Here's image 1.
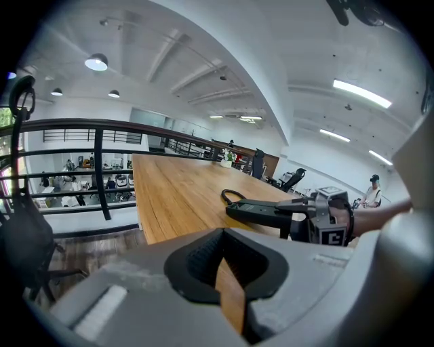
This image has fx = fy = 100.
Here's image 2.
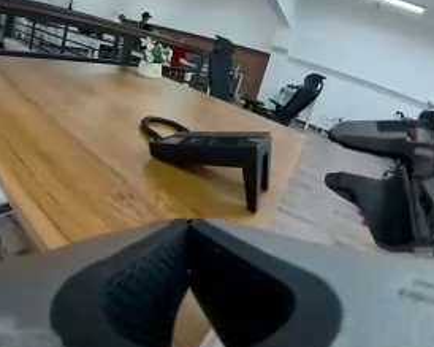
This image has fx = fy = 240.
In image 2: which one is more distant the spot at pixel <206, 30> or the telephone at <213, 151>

the spot at pixel <206, 30>

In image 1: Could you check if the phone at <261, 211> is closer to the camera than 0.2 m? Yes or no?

no

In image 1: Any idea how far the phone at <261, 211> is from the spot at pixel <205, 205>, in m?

0.18 m

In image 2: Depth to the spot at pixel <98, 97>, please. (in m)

0.58 m

